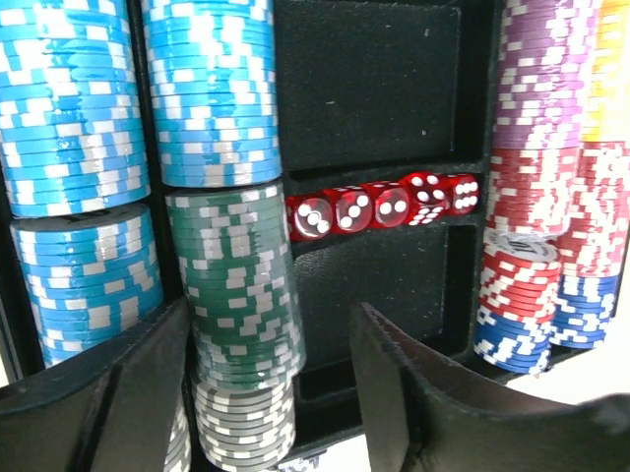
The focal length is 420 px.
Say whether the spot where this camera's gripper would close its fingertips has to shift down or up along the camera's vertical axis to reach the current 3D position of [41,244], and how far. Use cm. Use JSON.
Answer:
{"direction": "up", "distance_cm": 2.3}

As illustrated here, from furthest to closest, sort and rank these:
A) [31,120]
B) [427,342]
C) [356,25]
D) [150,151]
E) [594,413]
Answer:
[427,342], [356,25], [150,151], [31,120], [594,413]

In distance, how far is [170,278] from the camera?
0.476 feet

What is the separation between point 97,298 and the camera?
0.385 feet

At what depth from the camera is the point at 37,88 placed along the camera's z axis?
100 mm

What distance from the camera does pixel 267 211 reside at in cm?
13.7

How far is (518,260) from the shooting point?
0.198 meters

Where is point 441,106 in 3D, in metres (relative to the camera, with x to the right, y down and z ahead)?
(0.058, -0.060, 0.200)

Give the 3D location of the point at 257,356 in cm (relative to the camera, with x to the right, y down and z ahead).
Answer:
(-2.0, 4.2, 14.4)

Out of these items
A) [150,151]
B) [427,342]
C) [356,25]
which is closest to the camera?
[150,151]

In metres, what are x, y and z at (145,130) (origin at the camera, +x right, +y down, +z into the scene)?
(-0.053, -0.033, 0.130)

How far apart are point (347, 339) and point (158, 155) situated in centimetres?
12.9

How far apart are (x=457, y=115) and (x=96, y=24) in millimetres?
156

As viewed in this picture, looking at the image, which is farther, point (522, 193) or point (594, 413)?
point (522, 193)

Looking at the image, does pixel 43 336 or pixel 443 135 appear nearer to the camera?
pixel 43 336

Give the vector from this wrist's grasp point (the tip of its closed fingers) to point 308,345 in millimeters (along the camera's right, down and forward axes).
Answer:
(13, 27, 55)

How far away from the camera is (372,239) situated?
20.2cm

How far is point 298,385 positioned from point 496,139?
142 mm

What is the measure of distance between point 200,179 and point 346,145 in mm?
80

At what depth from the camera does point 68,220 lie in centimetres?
11.3

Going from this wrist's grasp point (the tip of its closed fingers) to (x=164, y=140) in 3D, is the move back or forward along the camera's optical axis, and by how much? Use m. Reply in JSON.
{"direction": "back", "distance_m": 0.022}

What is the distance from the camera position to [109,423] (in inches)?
3.17

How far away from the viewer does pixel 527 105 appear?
7.10 inches

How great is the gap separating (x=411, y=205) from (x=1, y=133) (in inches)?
5.67

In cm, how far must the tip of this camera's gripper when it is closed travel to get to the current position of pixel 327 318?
6.1

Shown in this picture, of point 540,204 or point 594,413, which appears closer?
point 594,413

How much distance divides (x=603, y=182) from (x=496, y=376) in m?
0.107
